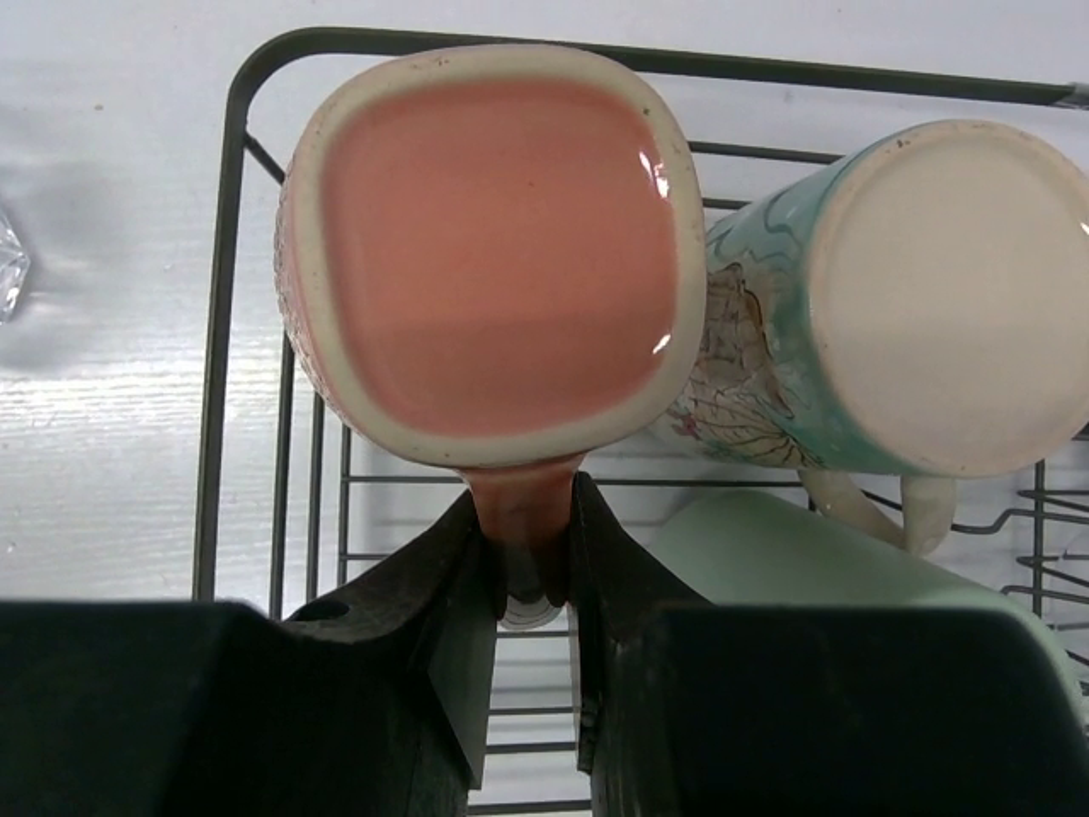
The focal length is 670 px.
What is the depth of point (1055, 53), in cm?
32.6
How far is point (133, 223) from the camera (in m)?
0.265
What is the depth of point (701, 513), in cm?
26.4
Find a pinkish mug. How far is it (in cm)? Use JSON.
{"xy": [494, 273], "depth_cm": 9.3}
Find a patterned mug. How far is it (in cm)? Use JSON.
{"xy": [897, 327], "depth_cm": 13.4}
